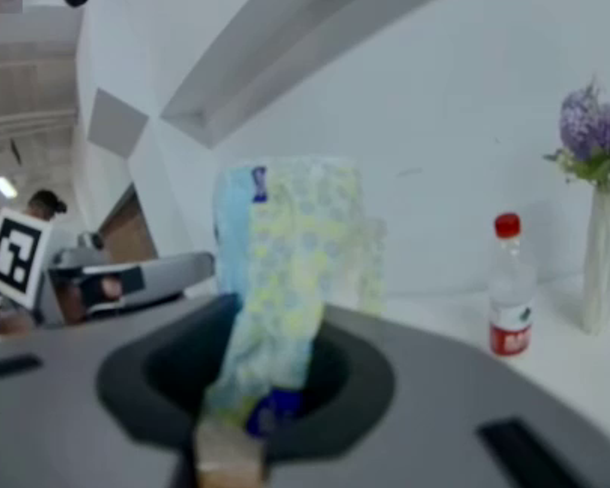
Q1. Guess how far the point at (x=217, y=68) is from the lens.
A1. Looking through the camera, the point at (x=217, y=68) is about 0.449 m away.

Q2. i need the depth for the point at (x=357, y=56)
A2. In camera coordinates, the point at (x=357, y=56) has a depth of 0.372 m.

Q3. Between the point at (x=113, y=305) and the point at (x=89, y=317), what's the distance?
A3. The direct distance between the point at (x=113, y=305) and the point at (x=89, y=317) works out to 0.035 m.

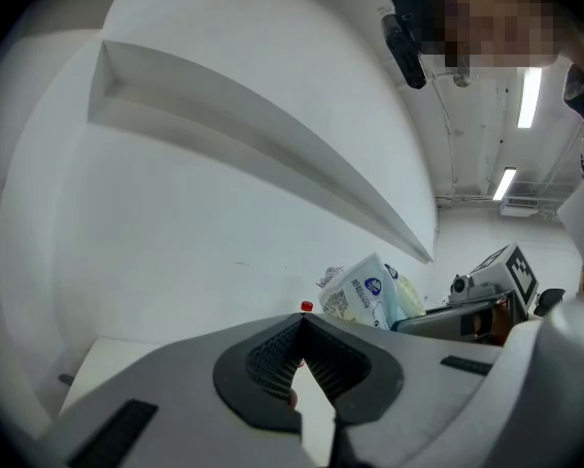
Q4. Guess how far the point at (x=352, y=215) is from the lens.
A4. Looking through the camera, the point at (x=352, y=215) is about 0.837 m away.

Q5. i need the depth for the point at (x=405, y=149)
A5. In camera coordinates, the point at (x=405, y=149) has a depth of 1.103 m.

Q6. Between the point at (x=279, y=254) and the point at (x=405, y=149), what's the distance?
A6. The direct distance between the point at (x=279, y=254) and the point at (x=405, y=149) works out to 1.452 m.

